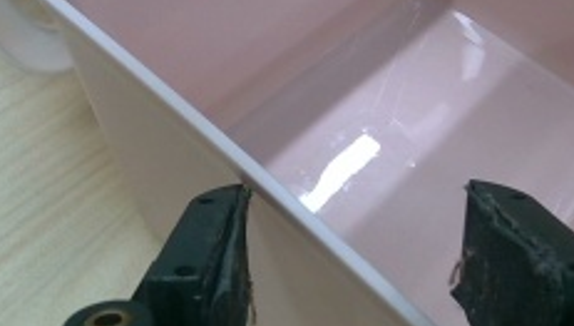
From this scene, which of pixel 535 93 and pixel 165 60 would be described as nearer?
pixel 165 60

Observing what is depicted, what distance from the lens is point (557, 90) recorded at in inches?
10.89

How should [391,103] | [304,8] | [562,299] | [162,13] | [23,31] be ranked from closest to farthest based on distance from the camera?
1. [562,299]
2. [162,13]
3. [23,31]
4. [304,8]
5. [391,103]

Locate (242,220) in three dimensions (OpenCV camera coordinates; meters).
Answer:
(-0.007, 0.010, 0.091)

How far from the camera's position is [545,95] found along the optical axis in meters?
0.27

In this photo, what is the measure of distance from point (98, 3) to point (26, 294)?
11.9cm

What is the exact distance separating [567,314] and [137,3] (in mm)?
147

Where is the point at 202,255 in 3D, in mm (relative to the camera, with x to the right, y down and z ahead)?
(-12, 13, 75)

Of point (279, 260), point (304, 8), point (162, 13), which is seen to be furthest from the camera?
point (304, 8)

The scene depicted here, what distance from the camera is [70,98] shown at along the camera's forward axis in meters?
0.26

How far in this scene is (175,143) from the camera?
0.387 feet

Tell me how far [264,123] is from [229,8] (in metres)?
0.06

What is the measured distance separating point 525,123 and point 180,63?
0.560 feet

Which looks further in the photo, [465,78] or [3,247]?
[465,78]

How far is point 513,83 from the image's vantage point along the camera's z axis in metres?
0.28

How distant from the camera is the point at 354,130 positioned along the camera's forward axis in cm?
25.5

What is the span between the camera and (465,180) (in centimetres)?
24.4

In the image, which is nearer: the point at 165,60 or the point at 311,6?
the point at 165,60

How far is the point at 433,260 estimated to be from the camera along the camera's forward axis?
8.72 inches

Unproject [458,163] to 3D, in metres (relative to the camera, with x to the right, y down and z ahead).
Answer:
(0.081, 0.000, 0.249)

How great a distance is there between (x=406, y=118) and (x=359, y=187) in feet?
0.16

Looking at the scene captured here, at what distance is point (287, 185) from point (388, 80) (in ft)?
0.27

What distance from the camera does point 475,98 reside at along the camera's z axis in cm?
27.1
